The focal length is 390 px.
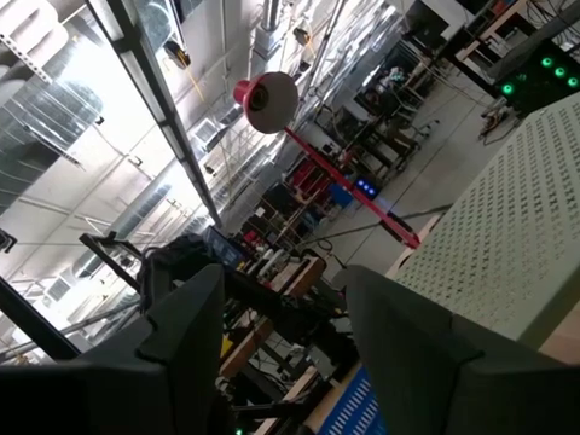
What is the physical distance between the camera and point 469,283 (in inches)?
12.21

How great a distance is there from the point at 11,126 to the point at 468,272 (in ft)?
8.835

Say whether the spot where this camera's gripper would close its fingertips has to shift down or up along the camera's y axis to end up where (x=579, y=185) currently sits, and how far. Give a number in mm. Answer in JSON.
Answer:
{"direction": "up", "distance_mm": 40}

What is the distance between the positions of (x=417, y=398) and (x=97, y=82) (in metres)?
3.079

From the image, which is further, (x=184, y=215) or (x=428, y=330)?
(x=184, y=215)

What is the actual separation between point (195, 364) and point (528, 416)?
0.175 ft

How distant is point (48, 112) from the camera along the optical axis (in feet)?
7.880

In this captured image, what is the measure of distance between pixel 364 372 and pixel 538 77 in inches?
132.87

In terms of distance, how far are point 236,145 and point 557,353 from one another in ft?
16.184

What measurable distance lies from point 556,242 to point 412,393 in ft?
0.780

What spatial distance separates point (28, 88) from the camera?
84.81 inches

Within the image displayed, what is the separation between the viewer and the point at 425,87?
5.358 metres

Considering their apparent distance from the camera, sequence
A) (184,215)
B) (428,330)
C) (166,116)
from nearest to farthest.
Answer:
(428,330)
(166,116)
(184,215)

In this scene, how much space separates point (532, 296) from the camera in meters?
0.242

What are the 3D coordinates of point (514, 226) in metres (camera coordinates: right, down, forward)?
(0.172, 0.007, 0.320)

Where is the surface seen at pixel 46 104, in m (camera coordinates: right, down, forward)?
(-1.547, -0.719, 2.346)

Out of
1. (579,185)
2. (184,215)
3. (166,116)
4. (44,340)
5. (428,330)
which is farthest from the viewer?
(184,215)

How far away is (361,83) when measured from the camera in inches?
207.13

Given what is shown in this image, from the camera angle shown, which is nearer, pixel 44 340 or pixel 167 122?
pixel 44 340

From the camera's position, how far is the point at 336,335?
2.597 ft

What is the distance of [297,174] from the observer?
16.943ft

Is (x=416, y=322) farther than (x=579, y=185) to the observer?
No

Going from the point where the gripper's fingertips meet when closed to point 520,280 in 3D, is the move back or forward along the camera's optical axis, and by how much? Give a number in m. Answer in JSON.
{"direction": "forward", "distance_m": 0.153}

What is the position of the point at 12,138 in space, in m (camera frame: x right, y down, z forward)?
(-1.723, -0.493, 2.274)

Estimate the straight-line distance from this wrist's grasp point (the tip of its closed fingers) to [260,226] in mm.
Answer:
4977

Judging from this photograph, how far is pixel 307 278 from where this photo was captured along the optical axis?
6.376 ft

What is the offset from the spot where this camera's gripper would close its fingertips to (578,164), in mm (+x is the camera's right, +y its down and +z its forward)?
(212, -57, 200)
